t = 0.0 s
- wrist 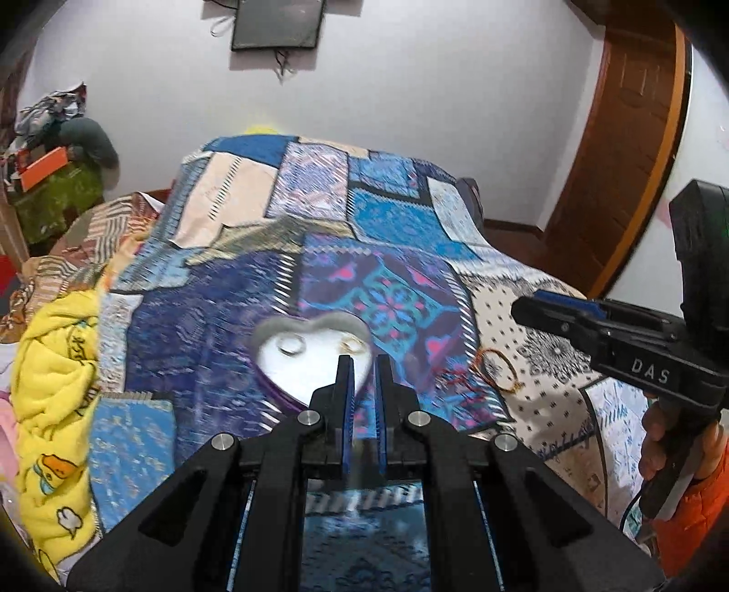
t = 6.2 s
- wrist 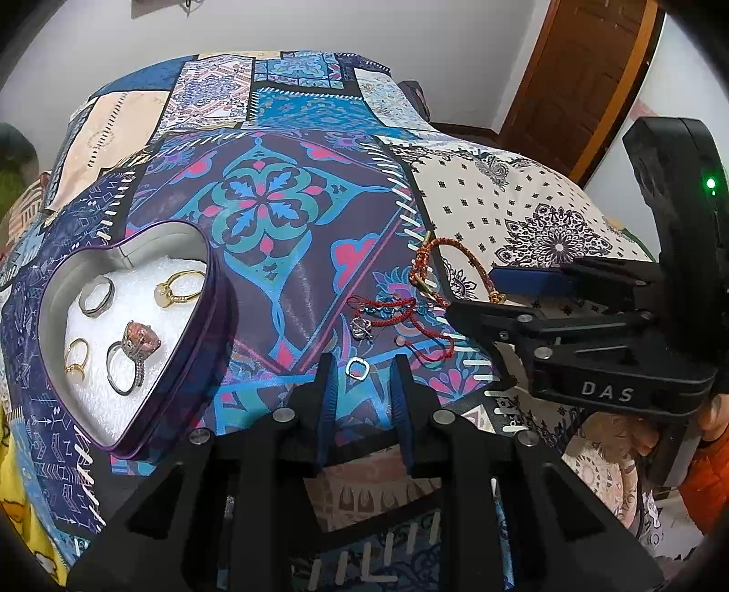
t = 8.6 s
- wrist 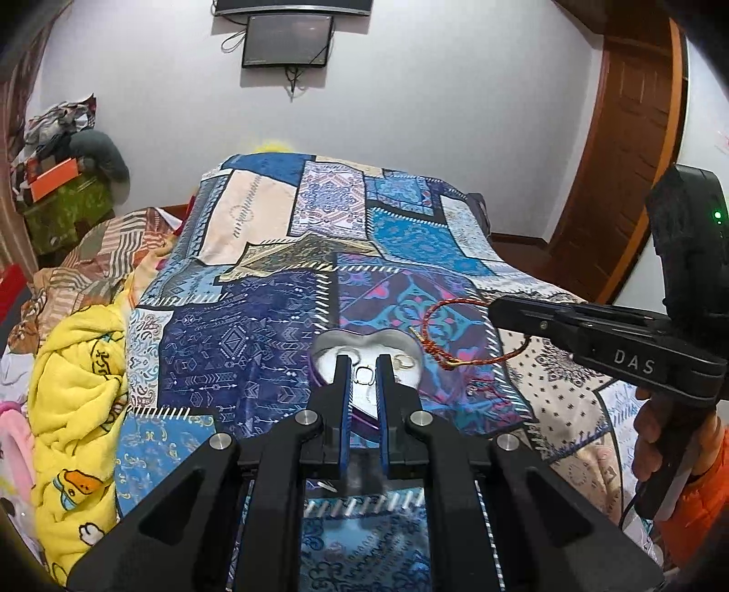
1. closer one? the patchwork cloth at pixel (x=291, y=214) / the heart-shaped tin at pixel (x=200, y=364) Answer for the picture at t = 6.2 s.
The heart-shaped tin
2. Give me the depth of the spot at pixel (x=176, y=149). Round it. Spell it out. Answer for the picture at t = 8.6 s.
Three feet
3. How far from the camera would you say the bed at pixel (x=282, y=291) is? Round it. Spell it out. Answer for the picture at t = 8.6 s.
One foot
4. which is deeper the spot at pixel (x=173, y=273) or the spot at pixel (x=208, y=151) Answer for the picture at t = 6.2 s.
The spot at pixel (x=208, y=151)
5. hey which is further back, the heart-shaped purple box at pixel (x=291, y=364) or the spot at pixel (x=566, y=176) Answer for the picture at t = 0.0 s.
The spot at pixel (x=566, y=176)
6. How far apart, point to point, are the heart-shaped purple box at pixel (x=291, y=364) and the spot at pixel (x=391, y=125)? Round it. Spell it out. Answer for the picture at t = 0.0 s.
Five feet
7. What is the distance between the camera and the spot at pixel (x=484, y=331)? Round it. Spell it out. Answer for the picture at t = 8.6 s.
One foot
